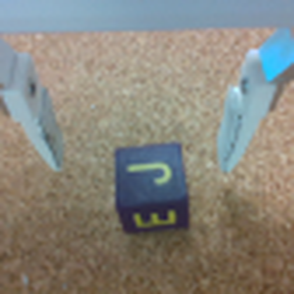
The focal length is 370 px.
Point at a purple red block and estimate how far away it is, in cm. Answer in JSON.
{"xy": [152, 190], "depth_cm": 18.3}
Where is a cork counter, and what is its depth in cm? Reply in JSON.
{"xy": [148, 61], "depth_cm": 28.3}
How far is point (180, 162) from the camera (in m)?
0.19
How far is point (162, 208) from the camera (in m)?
0.18
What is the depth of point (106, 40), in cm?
29.9
